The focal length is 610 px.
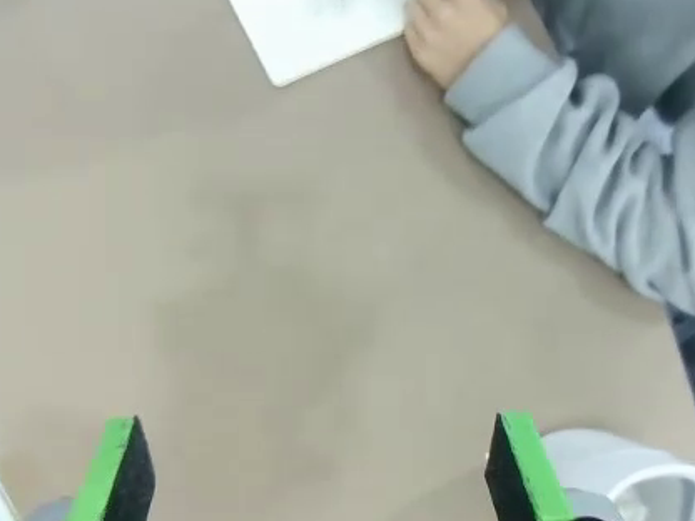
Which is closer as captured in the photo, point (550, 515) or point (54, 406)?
point (550, 515)

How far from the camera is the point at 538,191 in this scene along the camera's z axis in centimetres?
46.5

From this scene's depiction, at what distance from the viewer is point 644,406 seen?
0.504m

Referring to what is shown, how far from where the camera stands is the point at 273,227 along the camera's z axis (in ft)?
1.525

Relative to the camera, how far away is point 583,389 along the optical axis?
496mm

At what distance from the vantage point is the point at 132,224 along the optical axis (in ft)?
1.476

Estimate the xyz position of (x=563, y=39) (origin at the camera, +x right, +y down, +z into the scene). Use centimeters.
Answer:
(22.1, -23.1, 57.5)

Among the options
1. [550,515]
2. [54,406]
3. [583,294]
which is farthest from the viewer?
[583,294]

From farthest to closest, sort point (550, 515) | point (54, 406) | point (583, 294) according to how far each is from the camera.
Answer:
point (583, 294)
point (54, 406)
point (550, 515)

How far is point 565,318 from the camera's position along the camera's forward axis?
496mm

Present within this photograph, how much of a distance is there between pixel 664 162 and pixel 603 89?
7.8 cm

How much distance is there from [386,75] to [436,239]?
14.0 centimetres

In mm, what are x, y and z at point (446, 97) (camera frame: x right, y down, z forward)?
(77, -129, 463)

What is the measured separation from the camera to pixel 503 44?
433 millimetres

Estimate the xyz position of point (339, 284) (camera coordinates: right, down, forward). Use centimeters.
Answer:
(-0.6, 1.9, 47.0)

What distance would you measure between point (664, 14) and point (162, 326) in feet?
1.586

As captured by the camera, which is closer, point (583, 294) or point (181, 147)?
point (181, 147)

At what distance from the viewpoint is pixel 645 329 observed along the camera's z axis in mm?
507

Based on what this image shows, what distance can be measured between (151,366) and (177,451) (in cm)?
7.0

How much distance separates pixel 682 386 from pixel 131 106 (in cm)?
55.2

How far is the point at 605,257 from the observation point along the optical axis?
47.2cm

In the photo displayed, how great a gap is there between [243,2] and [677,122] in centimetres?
37.4

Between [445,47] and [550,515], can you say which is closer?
[550,515]
